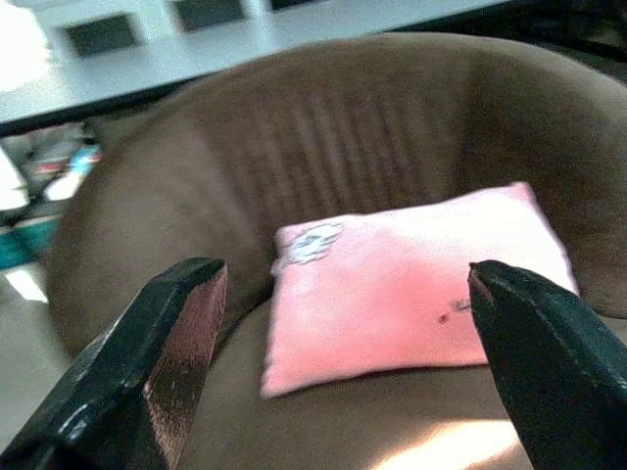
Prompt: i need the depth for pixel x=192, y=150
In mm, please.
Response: Looks like 580 millimeters.

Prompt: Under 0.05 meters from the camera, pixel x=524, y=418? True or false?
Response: False

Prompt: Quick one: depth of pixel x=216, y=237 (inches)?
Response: Maybe 23.2 inches.

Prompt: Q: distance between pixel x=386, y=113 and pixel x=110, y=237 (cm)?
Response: They're about 42.3 centimeters apart.

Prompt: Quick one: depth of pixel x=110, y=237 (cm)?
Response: The depth is 49.0 centimeters.

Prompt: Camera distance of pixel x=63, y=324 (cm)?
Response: Roughly 45.8 centimeters.

